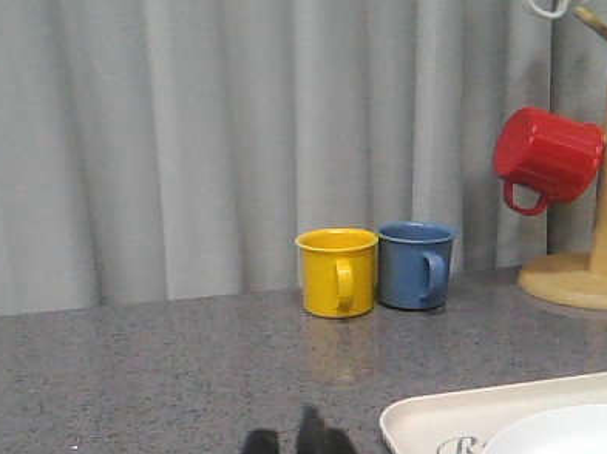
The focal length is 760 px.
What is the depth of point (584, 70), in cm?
78.6
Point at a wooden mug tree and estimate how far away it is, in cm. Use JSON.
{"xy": [606, 278], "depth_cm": 73.2}
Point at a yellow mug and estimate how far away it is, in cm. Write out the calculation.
Location: (335, 255)
Opposite edges: (303, 273), (376, 273)
Size in pixels = 376 - 303 = 73 px
Real size ≈ 6.6 cm
Distance = focal length * real size / size in pixels = 760 * 6.6 / 73 = 68.7 cm
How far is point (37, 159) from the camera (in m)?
0.69
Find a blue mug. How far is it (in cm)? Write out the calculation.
Location: (414, 247)
Opposite edges: (379, 265), (448, 265)
Size in pixels = 448 - 379 = 69 px
Real size ≈ 6.6 cm
Distance = focal length * real size / size in pixels = 760 * 6.6 / 69 = 72.7 cm
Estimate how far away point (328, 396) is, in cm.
54.6
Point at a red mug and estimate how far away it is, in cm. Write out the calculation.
Location: (549, 152)
Opposite edges: (494, 150), (592, 178)
Size in pixels = sqrt((592 - 494)^2 + (178 - 150)^2) = 102 px
Real size ≈ 9.2 cm
Distance = focal length * real size / size in pixels = 760 * 9.2 / 102 = 68.5 cm
